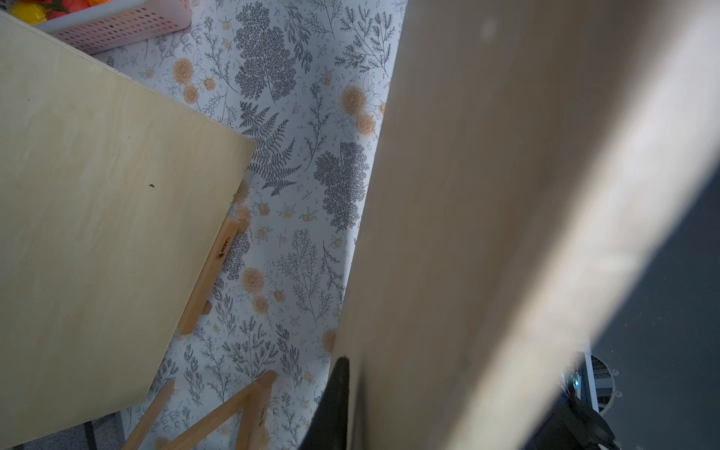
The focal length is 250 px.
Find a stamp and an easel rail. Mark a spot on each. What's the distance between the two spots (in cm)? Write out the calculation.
Stamp: at (222, 249), depth ≈ 38.7 cm
Easel rail: at (202, 288), depth ≈ 39.1 cm
Difference across the image ≈ 6.7 cm
Depth difference = 39.1 - 38.7 = 0.4 cm
Distance = sqrt(difference across the image^2 + depth difference^2) = sqrt(6.7^2 + 0.4^2) = 6.7 cm
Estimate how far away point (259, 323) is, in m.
0.45
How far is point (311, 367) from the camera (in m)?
0.43
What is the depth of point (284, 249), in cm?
43.3
